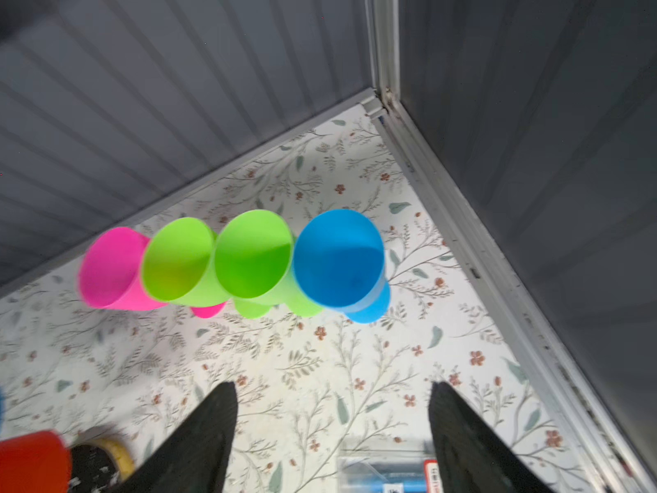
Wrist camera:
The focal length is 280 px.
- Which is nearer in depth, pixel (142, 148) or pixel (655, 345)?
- Pixel (655, 345).
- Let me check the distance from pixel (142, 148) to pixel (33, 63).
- About 0.153 metres.
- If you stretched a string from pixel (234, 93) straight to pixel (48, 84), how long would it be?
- About 0.227 metres.
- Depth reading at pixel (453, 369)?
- About 0.333 metres.
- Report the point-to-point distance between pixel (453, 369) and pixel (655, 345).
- About 0.173 metres.
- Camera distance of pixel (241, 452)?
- About 0.366 metres.
